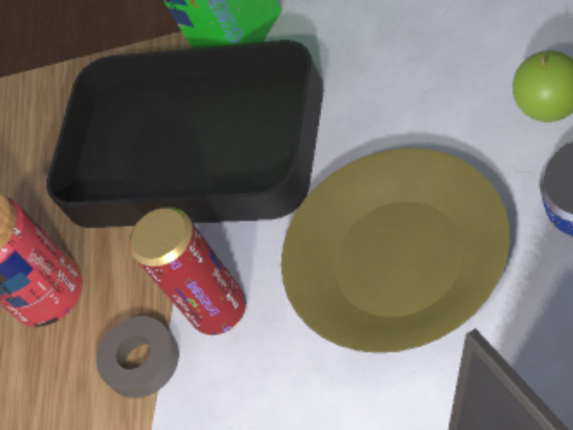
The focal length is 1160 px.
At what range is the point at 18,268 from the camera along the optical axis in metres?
0.991

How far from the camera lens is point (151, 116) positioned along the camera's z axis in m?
1.158

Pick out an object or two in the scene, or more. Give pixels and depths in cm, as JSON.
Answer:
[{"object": "plate", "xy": [396, 251], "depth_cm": 98.7}]

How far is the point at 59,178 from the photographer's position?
3.674 ft

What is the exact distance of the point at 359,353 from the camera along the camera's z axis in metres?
0.952

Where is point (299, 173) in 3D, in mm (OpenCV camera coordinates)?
(12, -37, 1032)

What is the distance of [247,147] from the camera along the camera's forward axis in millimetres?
1099

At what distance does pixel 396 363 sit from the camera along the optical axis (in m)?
0.937

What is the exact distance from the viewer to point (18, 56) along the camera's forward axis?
230.8cm

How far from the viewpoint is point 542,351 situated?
0.902 metres
